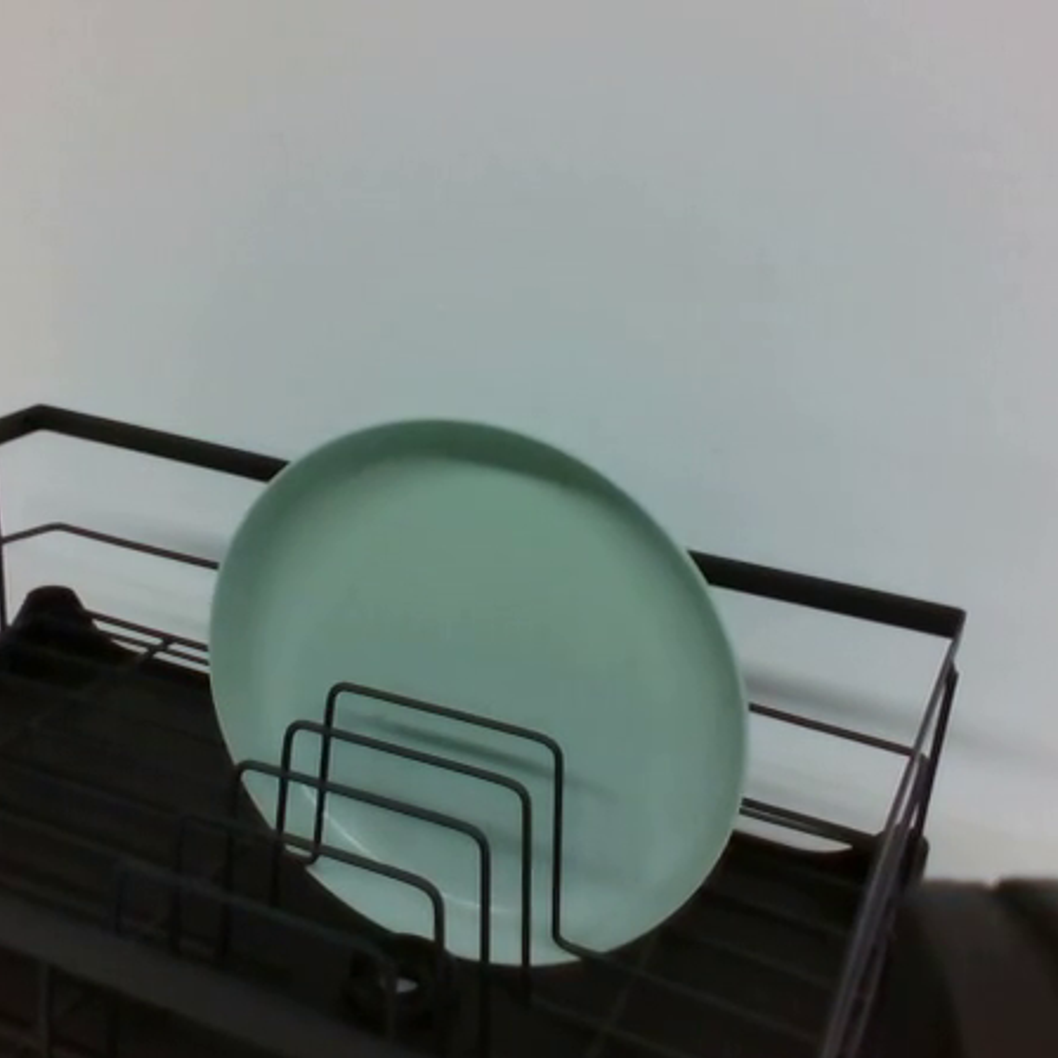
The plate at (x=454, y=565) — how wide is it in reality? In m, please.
Maybe 0.176 m.

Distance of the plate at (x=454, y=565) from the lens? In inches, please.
Depth: 17.1 in.

